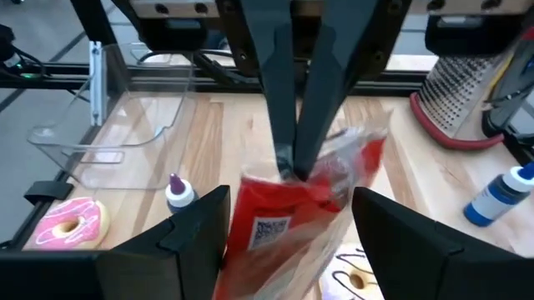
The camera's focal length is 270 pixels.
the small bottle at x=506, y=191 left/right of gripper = right
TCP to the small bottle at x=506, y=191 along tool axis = 19cm
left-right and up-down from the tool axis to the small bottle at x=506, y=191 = 27cm right, 10cm down
